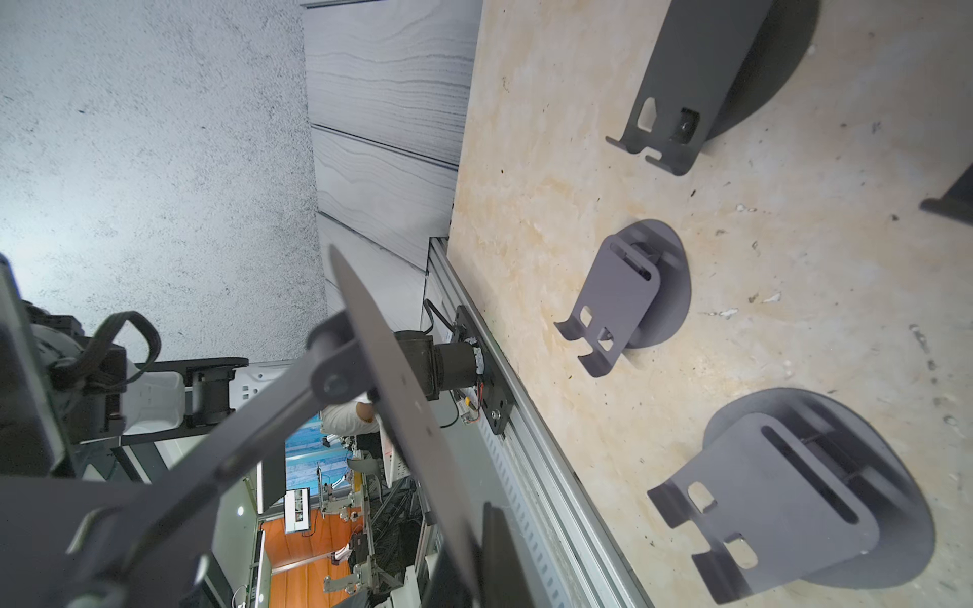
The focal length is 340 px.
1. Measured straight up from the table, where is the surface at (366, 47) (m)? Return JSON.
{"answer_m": 0.13}
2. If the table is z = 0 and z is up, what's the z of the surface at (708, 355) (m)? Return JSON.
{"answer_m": 0.00}
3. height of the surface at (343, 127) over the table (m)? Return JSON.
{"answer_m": 0.16}
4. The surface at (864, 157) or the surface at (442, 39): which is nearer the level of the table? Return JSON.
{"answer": "surface at (864, 157)"}
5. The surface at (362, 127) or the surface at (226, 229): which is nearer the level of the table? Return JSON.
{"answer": "surface at (362, 127)"}
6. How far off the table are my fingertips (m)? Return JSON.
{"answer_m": 0.16}
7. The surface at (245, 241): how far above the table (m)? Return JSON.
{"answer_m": 0.32}
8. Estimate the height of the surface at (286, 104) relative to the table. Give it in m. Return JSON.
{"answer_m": 0.23}
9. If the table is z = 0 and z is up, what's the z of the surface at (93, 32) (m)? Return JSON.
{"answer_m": 0.42}
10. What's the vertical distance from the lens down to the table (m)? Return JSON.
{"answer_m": 0.20}
